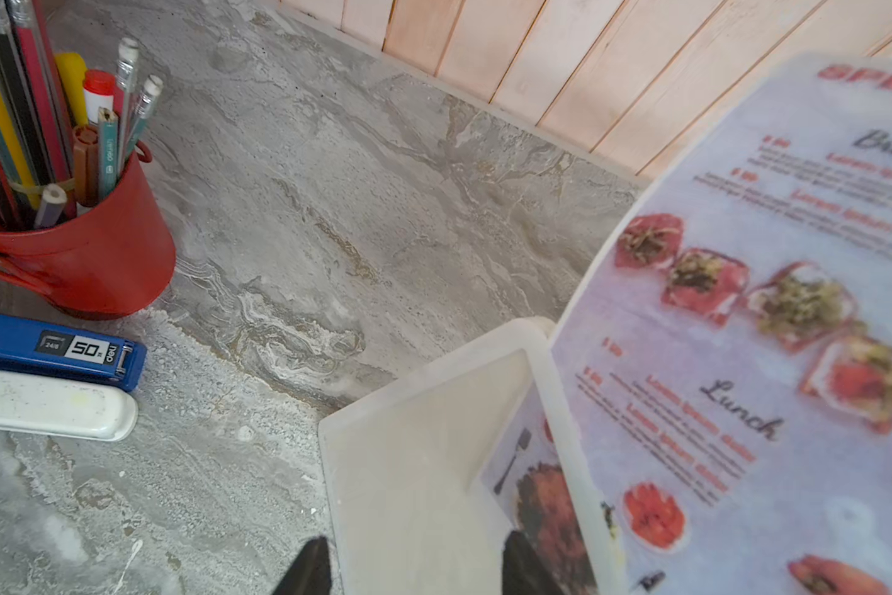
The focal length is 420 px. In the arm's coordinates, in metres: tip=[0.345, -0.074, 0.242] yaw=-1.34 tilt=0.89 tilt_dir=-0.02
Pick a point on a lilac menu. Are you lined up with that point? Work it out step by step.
Lilac menu: pixel (802, 352)
Spot straight below the gripper: (321, 512)
Gap right in the picture ≈ 0.097 m
Gap up in the picture ≈ 0.044 m
Picture right, in the arm's axes = (cos(yaw), sin(yaw)) = (cos(-1.34), sin(-1.34)) = (0.229, -0.973)
Picture up, in the arm's axes = (-sin(yaw), cos(yaw)) = (0.973, 0.229)
Move = gap right × picture right + gap up × picture up = 0.097 × (0.229, -0.973) + 0.044 × (0.973, 0.229) = (0.065, -0.084) m
Target = tip + move = (0.345, -0.074) + (0.065, -0.084) = (0.410, -0.158) m
Distance to move = √(0.065² + (-0.084)²) = 0.106 m
Lined up (within 0.02 m)? 0.106 ≥ 0.02, so no
